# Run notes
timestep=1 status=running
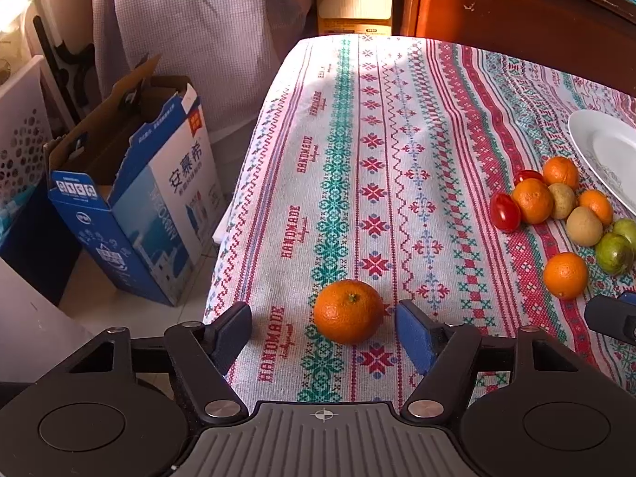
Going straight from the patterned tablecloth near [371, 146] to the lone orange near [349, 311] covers 0.15 m.
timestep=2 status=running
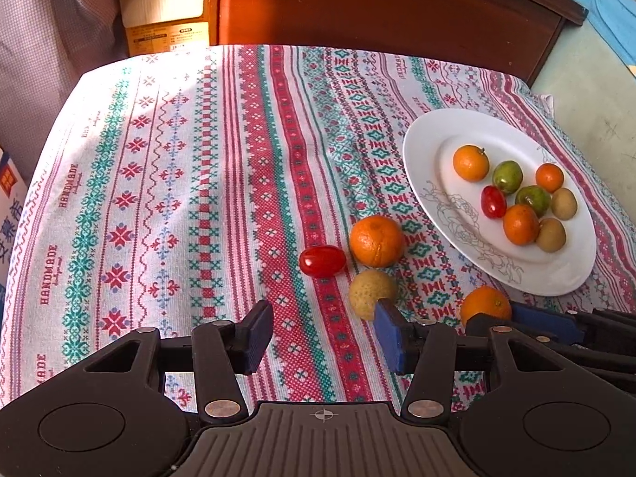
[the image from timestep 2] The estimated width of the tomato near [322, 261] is 0.02 m.
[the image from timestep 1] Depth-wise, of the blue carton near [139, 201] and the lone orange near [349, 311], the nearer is the lone orange.
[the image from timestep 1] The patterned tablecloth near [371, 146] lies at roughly 0.26 m from the camera.
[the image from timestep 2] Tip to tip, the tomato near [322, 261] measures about 0.03 m.
